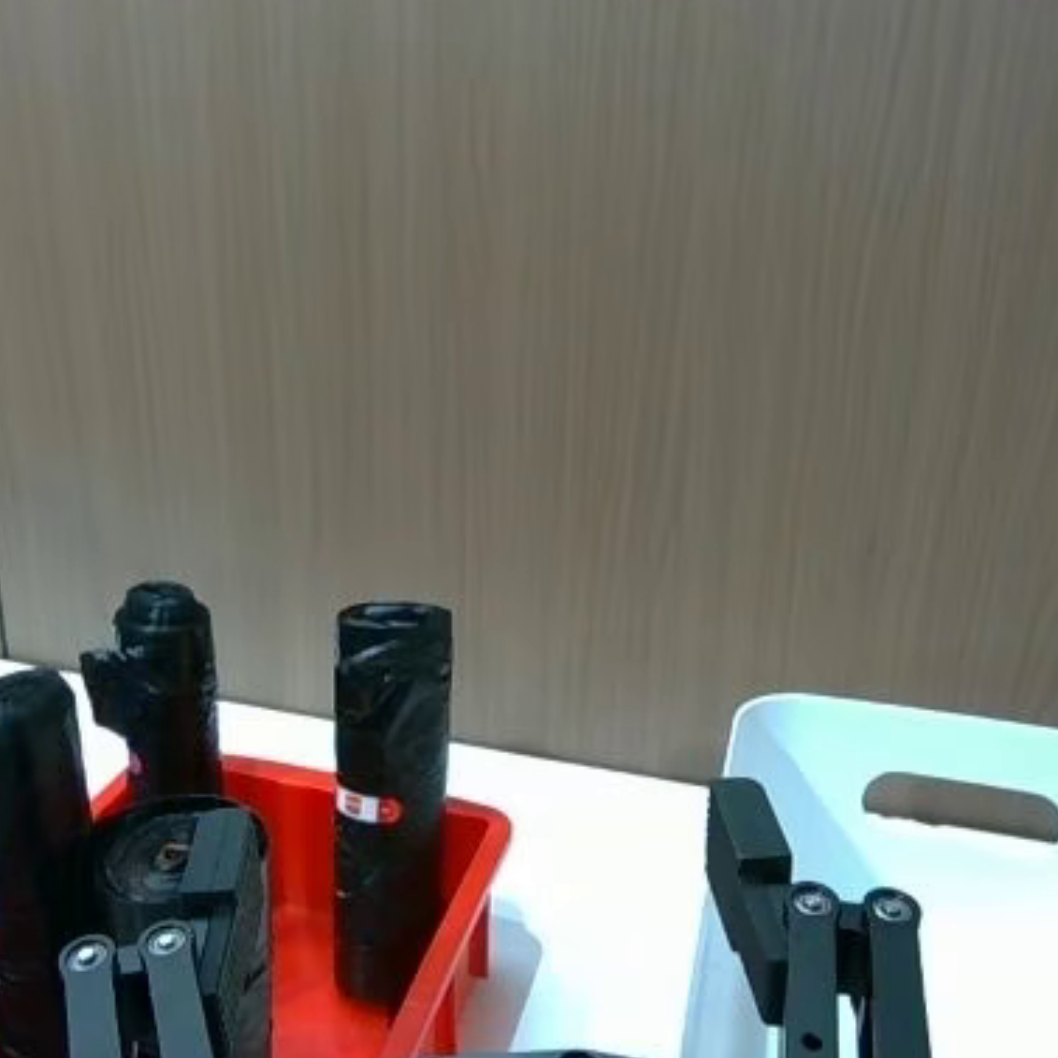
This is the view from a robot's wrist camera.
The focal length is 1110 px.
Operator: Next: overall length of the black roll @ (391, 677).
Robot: Approx. 0.162 metres.
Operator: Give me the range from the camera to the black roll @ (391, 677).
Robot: Approx. 0.416 metres.
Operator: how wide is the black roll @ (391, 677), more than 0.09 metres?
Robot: No.
